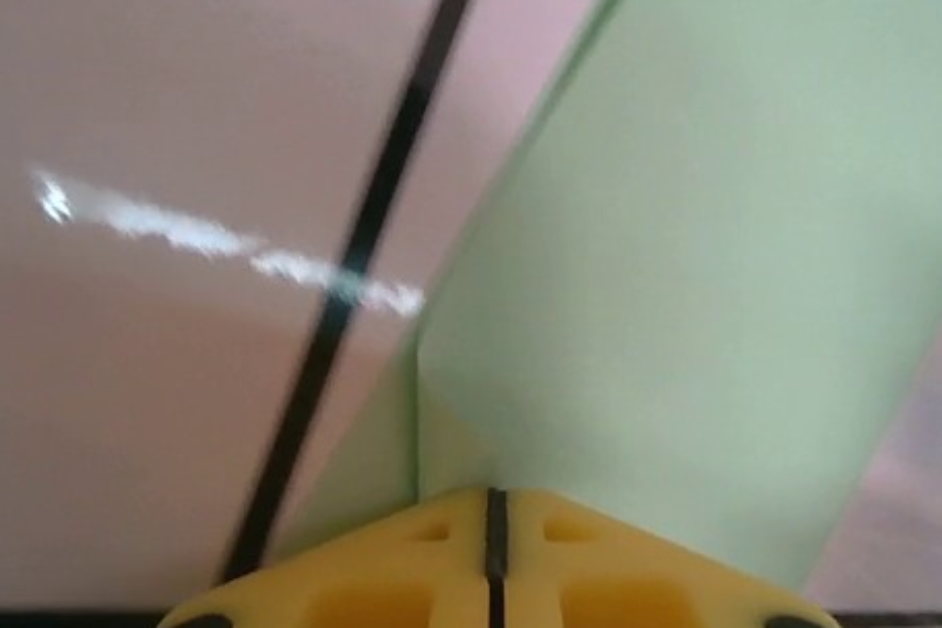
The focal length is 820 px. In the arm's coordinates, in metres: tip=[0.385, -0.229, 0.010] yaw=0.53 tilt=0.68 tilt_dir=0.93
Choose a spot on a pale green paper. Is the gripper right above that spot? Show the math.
Pale green paper: pixel (738, 244)
Spot straight below the gripper: (487, 517)
Error right in the picture ~ 0.042 m
Error up in the picture ~ 0.028 m
Picture right, in the arm's axes = (cos(yaw), sin(yaw)) = (cos(0.53), sin(0.53)) = (0.863, 0.506)
Picture up, in the arm's axes = (-sin(yaw), cos(yaw)) = (-0.506, 0.863)
Move = error right * picture right + error up * picture up = 0.042 * (0.863, 0.506) + 0.028 * (-0.506, 0.863) = (0.022, 0.045) m
Target = tip + move = (0.385, -0.229) + (0.022, 0.045) = (0.407, -0.184) m
Distance to move = sqrt(0.022**2 + 0.045**2) = 0.050 m
Lined up (within 0.02 m)? 0.050 >= 0.02, so no
